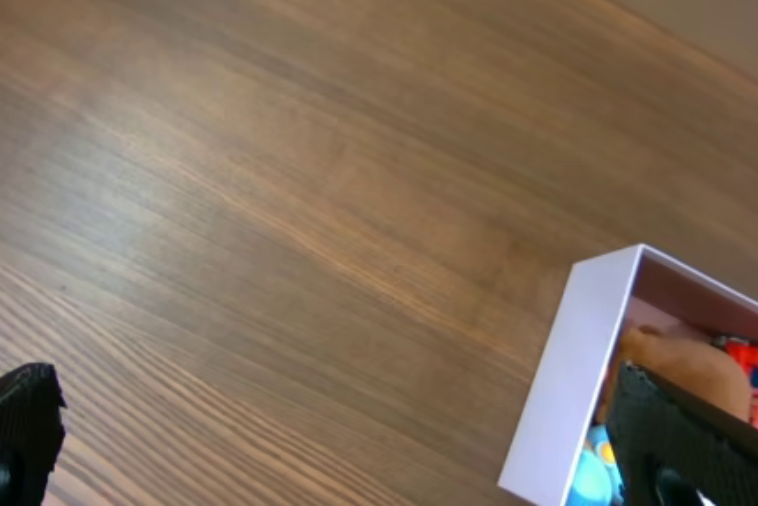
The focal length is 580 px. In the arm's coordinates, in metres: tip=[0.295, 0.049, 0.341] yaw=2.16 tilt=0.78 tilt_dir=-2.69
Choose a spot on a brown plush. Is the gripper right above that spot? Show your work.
Brown plush: at (693, 363)
Going straight down, the gripper lands at: (271, 378)
Error right in the image: about 0.295 m
Error up in the image: about 0.012 m
Image right, in the arm's axes = (cos(yaw), sin(yaw)) = (cos(2.16), sin(2.16)) = (-0.556, 0.831)
Image up, in the arm's axes = (-sin(yaw), cos(yaw)) = (-0.831, -0.556)
Move = error right * image right + error up * image up = 0.295 * (-0.556, 0.831) + 0.012 * (-0.831, -0.556) = (-0.174, 0.238) m
Goal = tip + move = (0.295, 0.049) + (-0.174, 0.238) = (0.121, 0.287) m
Length of the move = sqrt((-0.174)^2 + 0.238^2) = 0.295 m
Lined up (within 0.02 m)? 0.295 >= 0.02, so no
